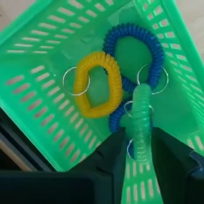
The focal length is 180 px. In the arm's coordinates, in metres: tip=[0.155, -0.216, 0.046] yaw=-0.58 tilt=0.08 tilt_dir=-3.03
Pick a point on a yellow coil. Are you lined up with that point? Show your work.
Yellow coil: pixel (99, 85)
Going straight down, the gripper lands at: (136, 105)
Gap right in the image: about -0.032 m
Gap up in the image: about 0.014 m
Image right, in the arm's axes = (cos(yaw), sin(yaw)) = (cos(-0.58), sin(-0.58)) = (0.836, -0.548)
Image up, in the arm's axes = (-sin(yaw), cos(yaw)) = (0.548, 0.836)
Move = gap right * image right + gap up * image up = -0.032 * (0.836, -0.548) + 0.014 * (0.548, 0.836) = (-0.019, 0.029) m
Target = tip + move = (0.155, -0.216) + (-0.019, 0.029) = (0.136, -0.187) m
Distance to move = sqrt((-0.019)^2 + 0.029^2) = 0.035 m
Lined up (within 0.02 m)? 0.035 >= 0.02, so no
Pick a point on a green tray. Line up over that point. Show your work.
Green tray: pixel (17, 63)
Going straight down, the gripper lands at: (136, 105)
Gap right in the image: about -0.082 m
Gap up in the image: about 0.038 m
Image right, in the arm's axes = (cos(yaw), sin(yaw)) = (cos(-0.58), sin(-0.58)) = (0.836, -0.548)
Image up, in the arm's axes = (-sin(yaw), cos(yaw)) = (0.548, 0.836)
Move = gap right * image right + gap up * image up = -0.082 * (0.836, -0.548) + 0.038 * (0.548, 0.836) = (-0.048, 0.077) m
Target = tip + move = (0.155, -0.216) + (-0.048, 0.077) = (0.107, -0.139) m
Distance to move = sqrt((-0.048)^2 + 0.077^2) = 0.091 m
Already lined up (within 0.02 m)? 0.091 >= 0.02, so no
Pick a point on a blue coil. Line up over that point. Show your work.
Blue coil: pixel (133, 42)
Going straight down, the gripper lands at: (136, 105)
Gap right in the image: about -0.003 m
Gap up in the image: about 0.049 m
Image right, in the arm's axes = (cos(yaw), sin(yaw)) = (cos(-0.58), sin(-0.58)) = (0.836, -0.548)
Image up, in the arm's axes = (-sin(yaw), cos(yaw)) = (0.548, 0.836)
Move = gap right * image right + gap up * image up = -0.003 * (0.836, -0.548) + 0.049 * (0.548, 0.836) = (0.024, 0.043) m
Target = tip + move = (0.155, -0.216) + (0.024, 0.043) = (0.179, -0.173) m
Distance to move = sqrt(0.024^2 + 0.043^2) = 0.049 m
Already lined up (within 0.02 m)? 0.049 >= 0.02, so no
